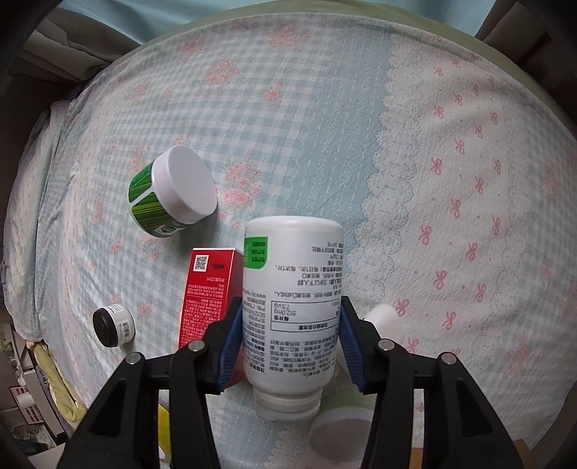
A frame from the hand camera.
The z-distance from the camera to pixel (246, 415) is 192 millimetres.
The distance from the camera to pixel (250, 429) is 191 millimetres.
The extra depth of pixel (462, 139) over pixel (277, 318) is 53 millimetres.
In this image, the depth of pixel (401, 204) is roughly 157 millimetres.
